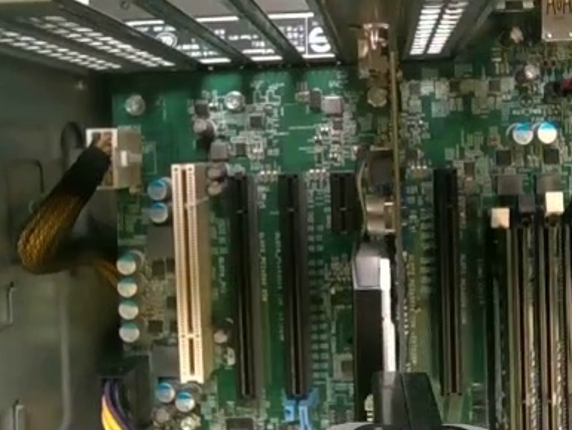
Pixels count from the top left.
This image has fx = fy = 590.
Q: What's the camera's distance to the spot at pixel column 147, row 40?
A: approximately 7.4 inches
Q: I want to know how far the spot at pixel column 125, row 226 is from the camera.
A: approximately 10.0 inches
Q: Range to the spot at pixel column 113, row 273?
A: approximately 10.0 inches
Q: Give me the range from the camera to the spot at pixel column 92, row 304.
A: approximately 9.8 inches
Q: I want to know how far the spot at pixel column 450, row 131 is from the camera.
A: approximately 8.9 inches
